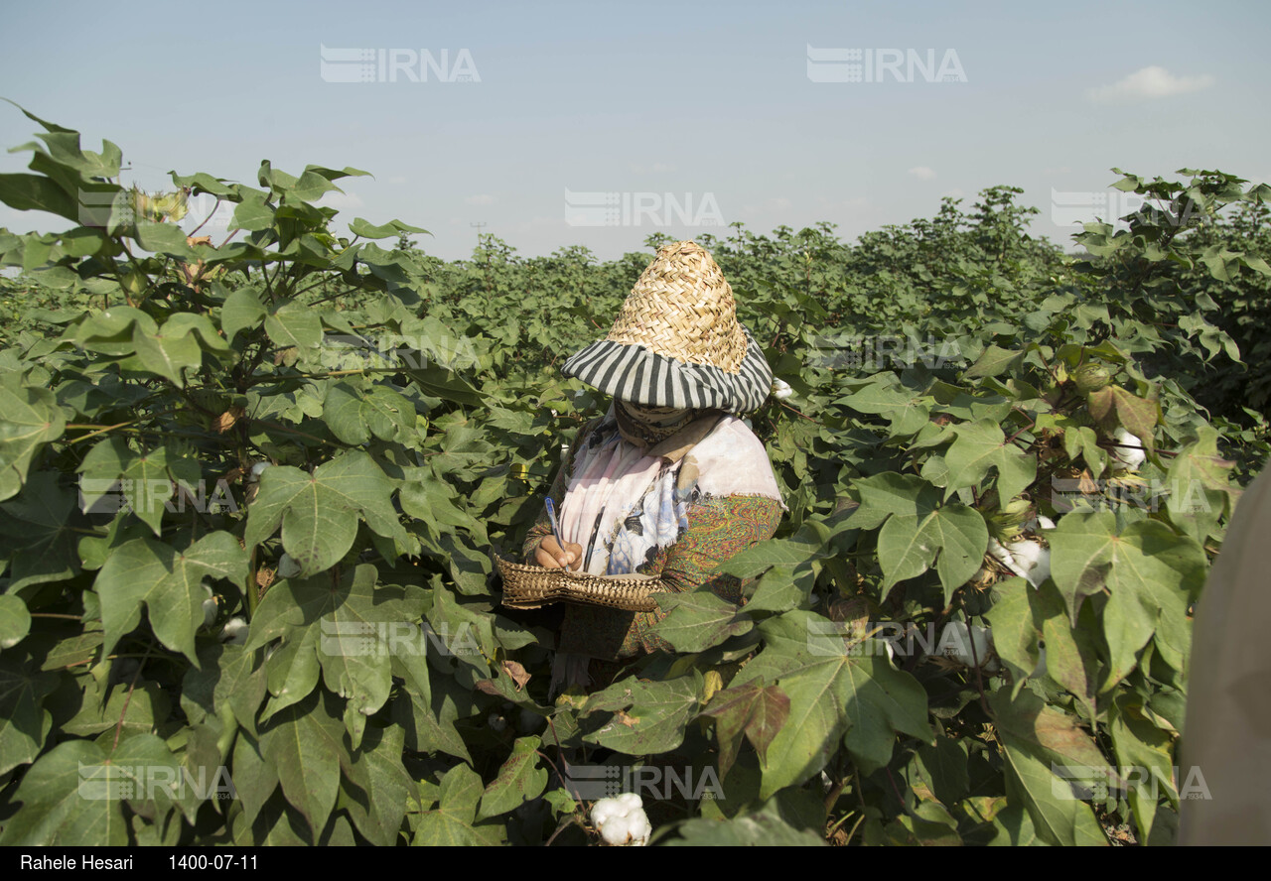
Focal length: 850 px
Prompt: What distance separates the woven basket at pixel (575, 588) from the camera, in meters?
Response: 1.537 m

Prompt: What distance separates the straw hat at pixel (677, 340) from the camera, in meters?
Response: 1.700 m

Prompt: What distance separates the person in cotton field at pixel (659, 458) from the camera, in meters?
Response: 1.747 m

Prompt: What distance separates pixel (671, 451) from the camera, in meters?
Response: 1.733 m

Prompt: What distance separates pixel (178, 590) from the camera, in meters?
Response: 1.044 m

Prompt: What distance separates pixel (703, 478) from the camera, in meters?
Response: 1.669 m

